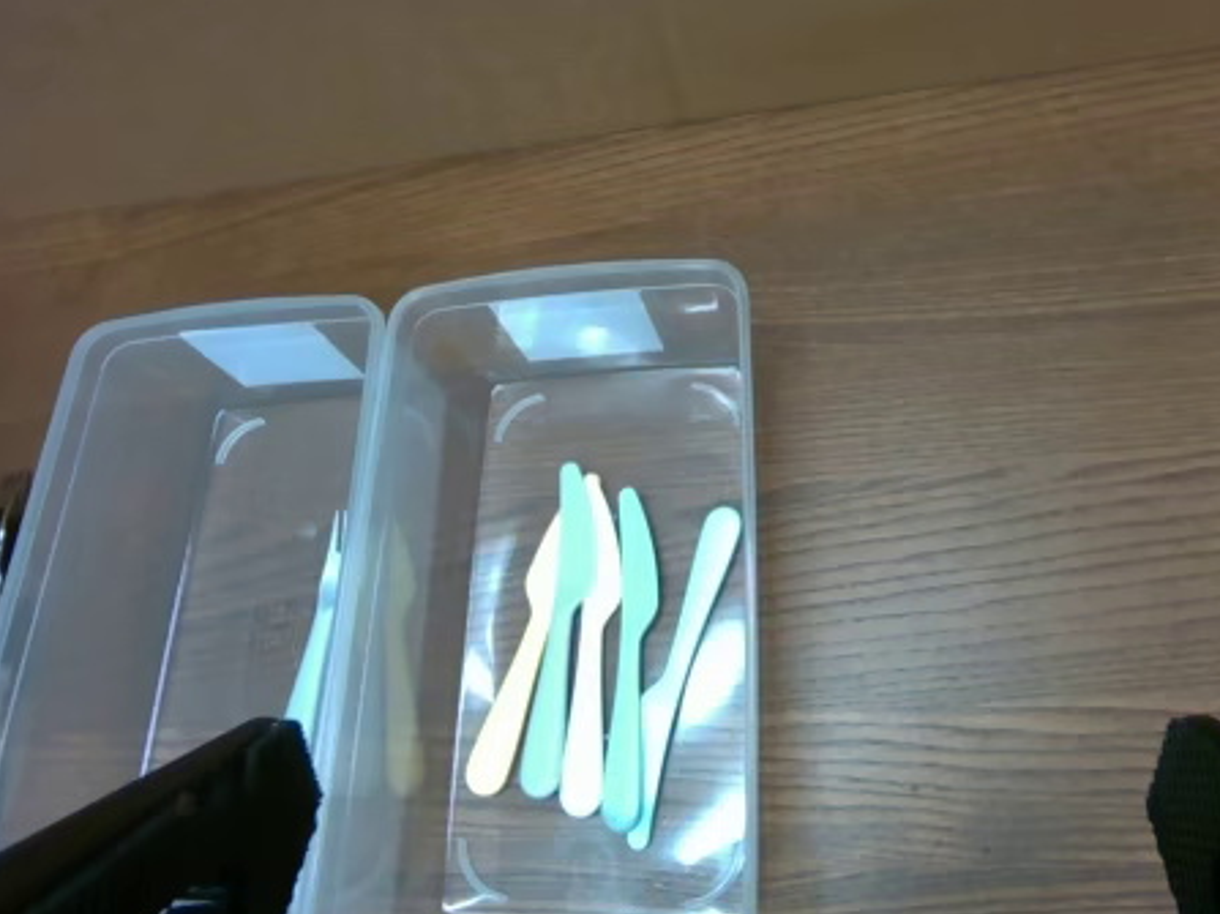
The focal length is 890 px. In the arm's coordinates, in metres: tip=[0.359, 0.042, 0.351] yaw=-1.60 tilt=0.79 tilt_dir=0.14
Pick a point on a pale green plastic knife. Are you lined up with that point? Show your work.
Pale green plastic knife: pixel (640, 593)
Going straight down, the gripper lands at: (842, 757)
Error right in the image ≈ -0.102 m
Error up in the image ≈ 0.081 m
Image right, in the arm's axes = (cos(yaw), sin(yaw)) = (cos(-1.60), sin(-1.60)) = (-0.029, -1.000)
Image up, in the arm's axes = (-sin(yaw), cos(yaw)) = (1.000, -0.029)
Move = error right · image right + error up · image up = -0.102 · (-0.029, -1.000) + 0.081 · (1.000, -0.029) = (0.084, 0.100) m
Goal = tip + move = (0.359, 0.042) + (0.084, 0.100) = (0.443, 0.142) m
Distance to move = √(0.084² + 0.100²) = 0.131 m
Lined up (within 0.02 m)? 0.131 ≥ 0.02, so no
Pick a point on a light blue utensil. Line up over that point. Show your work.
Light blue utensil: pixel (544, 746)
Going straight down, the gripper lands at: (842, 757)
Error right in the image ≈ -0.150 m
Error up in the image ≈ 0.004 m
Image right, in the arm's axes = (cos(yaw), sin(yaw)) = (cos(-1.60), sin(-1.60)) = (-0.029, -1.000)
Image up, in the arm's axes = (-sin(yaw), cos(yaw)) = (1.000, -0.029)
Move = error right · image right + error up · image up = -0.150 · (-0.029, -1.000) + 0.004 · (1.000, -0.029) = (0.008, 0.150) m
Goal = tip + move = (0.359, 0.042) + (0.008, 0.150) = (0.367, 0.192) m
Distance to move = √(0.008² + 0.150²) = 0.150 m
Already lined up (within 0.02 m)? 0.150 ≥ 0.02, so no
